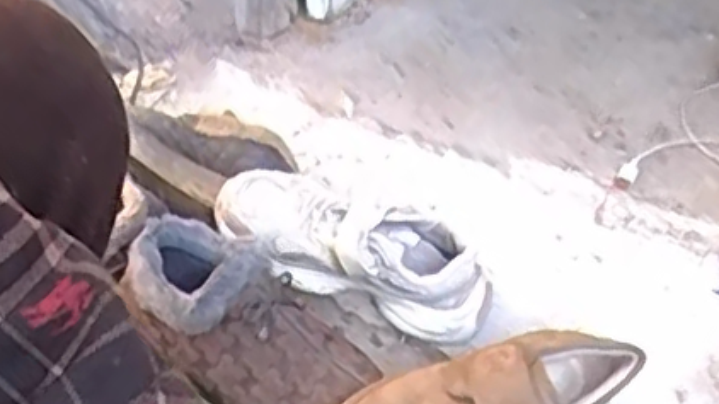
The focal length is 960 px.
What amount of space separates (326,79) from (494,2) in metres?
0.300

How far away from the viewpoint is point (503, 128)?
1021 millimetres

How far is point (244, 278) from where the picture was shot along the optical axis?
2.358ft

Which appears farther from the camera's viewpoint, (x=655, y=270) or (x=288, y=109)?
(x=288, y=109)

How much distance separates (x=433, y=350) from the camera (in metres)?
0.809

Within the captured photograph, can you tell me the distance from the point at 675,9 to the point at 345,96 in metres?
0.484

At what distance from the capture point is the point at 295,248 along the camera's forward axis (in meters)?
0.768

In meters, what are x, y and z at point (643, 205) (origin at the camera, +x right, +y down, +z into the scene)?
(0.269, 0.004, 0.916)

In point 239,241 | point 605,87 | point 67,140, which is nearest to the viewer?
point 67,140

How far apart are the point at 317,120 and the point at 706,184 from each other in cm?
39.6

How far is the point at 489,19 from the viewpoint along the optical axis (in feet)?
4.003

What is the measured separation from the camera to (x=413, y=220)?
784 mm

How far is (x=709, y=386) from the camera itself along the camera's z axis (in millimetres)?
775

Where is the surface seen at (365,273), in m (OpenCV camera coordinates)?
(0.005, 0.056, 0.747)

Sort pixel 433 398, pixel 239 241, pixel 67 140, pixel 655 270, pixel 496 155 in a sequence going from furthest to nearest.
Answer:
1. pixel 496 155
2. pixel 655 270
3. pixel 239 241
4. pixel 433 398
5. pixel 67 140

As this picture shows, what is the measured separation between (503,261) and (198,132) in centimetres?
30.2

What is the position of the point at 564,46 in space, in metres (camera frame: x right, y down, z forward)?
(0.246, -0.185, 1.164)

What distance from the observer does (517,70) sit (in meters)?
1.118

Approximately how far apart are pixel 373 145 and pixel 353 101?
3.33 inches

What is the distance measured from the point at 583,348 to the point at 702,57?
60.2 centimetres

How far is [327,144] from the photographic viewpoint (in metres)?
0.996

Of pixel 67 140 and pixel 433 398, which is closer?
pixel 67 140

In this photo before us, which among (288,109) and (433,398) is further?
(288,109)
